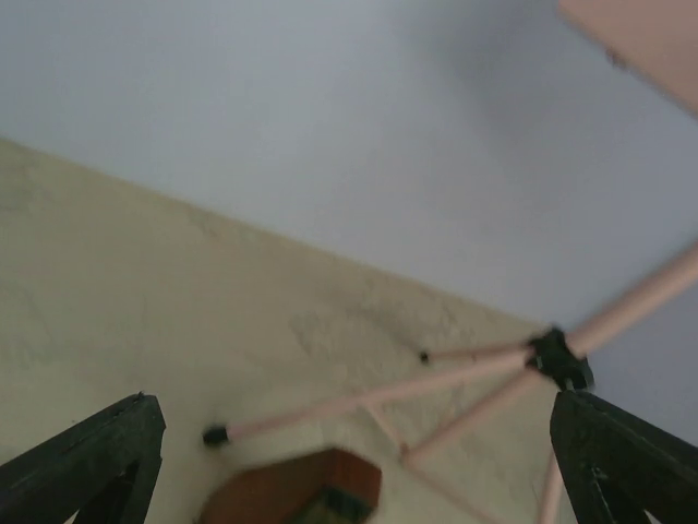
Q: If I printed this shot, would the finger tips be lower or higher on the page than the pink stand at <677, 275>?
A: Lower
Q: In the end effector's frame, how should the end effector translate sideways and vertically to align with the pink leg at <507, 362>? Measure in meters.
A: 0.123 m to the right, then 0.147 m down
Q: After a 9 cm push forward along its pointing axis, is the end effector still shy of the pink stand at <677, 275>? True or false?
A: True
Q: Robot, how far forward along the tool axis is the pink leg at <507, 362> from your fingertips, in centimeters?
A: 20.3 cm
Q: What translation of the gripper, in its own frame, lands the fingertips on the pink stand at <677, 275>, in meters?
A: 0.221 m to the right, then 0.060 m down, then 0.187 m forward
